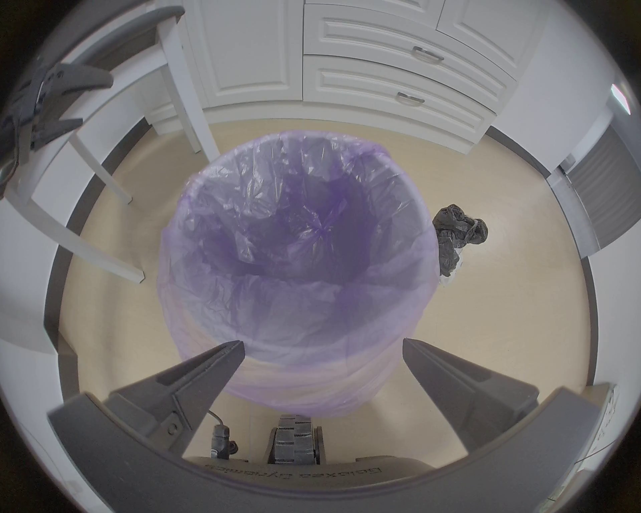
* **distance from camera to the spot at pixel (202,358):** 62 mm.
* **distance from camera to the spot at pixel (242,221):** 194 mm.
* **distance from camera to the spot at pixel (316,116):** 589 mm.
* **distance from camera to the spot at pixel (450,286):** 366 mm.
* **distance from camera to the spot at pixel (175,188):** 436 mm.
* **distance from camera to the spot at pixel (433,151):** 580 mm.
